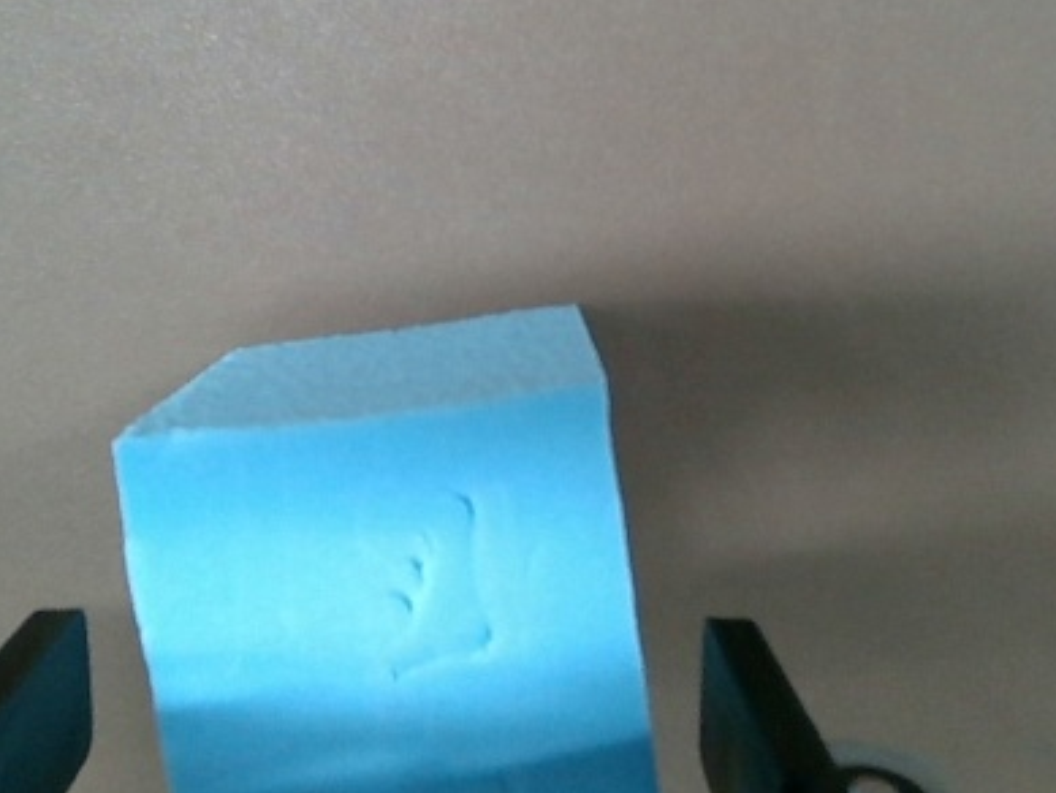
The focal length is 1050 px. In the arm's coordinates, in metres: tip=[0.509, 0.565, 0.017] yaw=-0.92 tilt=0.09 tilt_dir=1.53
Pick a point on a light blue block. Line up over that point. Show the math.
Light blue block: pixel (389, 647)
Spot straight below the gripper: (404, 639)
Error right in the image ≈ 0.005 m
Error up in the image ≈ 0.019 m
Image right, in the arm's axes = (cos(yaw), sin(yaw)) = (cos(-0.92), sin(-0.92)) = (0.606, -0.796)
Image up, in the arm's axes = (-sin(yaw), cos(yaw)) = (0.796, 0.606)
Move = error right × image right + error up × image up = 0.005 × (0.606, -0.796) + 0.019 × (0.796, 0.606) = (0.018, 0.008) m
Target = tip + move = (0.509, 0.565) + (0.018, 0.008) = (0.527, 0.573) m
Length of the move = √(0.018² + 0.008²) = 0.01970 m
Already lined up (within 0.02 m)? 0.01970 < 0.02, so yes
